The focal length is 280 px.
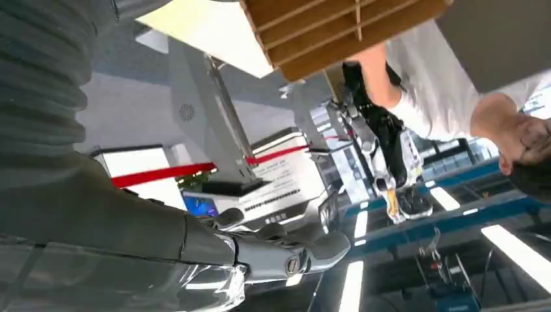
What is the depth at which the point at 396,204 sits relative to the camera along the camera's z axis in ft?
6.758

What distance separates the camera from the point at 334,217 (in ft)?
18.908

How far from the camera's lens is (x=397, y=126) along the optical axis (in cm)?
201.7

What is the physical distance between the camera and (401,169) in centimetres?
193.7

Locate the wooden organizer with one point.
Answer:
(324, 26)

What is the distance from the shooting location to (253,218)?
7.975m

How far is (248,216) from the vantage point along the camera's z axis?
8.010 metres

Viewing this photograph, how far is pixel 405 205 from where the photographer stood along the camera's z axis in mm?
2086
